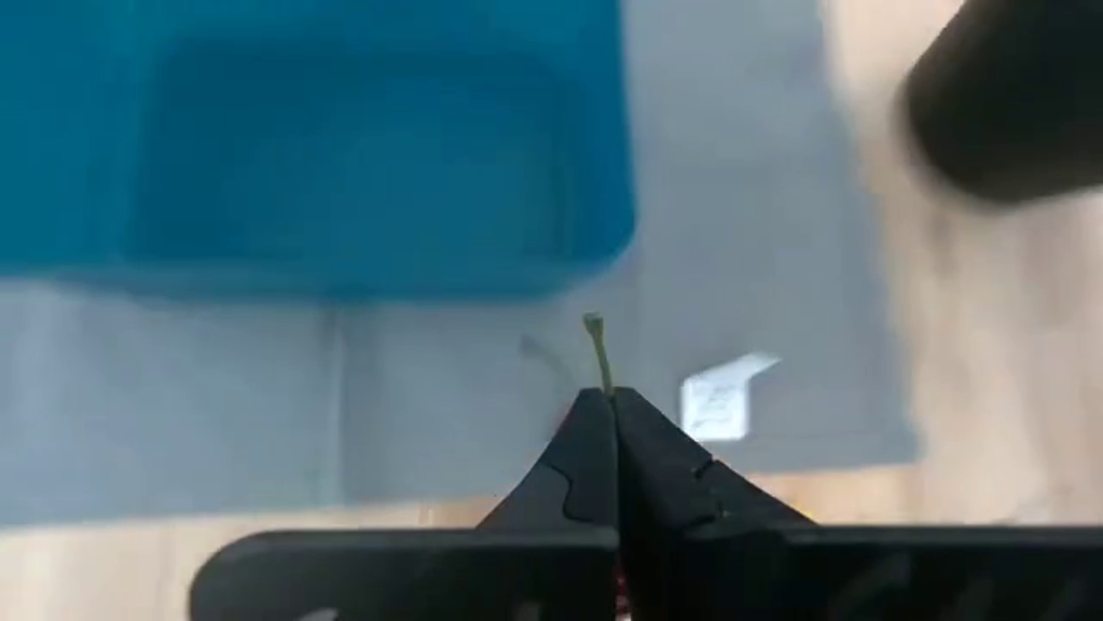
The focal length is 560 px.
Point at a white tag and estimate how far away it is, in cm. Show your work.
Location: (726, 399)
Edge pixels: (687, 377), (749, 404)
Size in the image = √((749 − 687)² + (404 − 377)²) = 68 px
True size ≈ 2.7 cm
Distance = focal length × true size ÷ size in the image = 560 × 2.7 ÷ 68 = 22.2 cm
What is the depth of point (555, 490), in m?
0.066
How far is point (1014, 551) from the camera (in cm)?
3.5
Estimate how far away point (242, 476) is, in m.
0.197
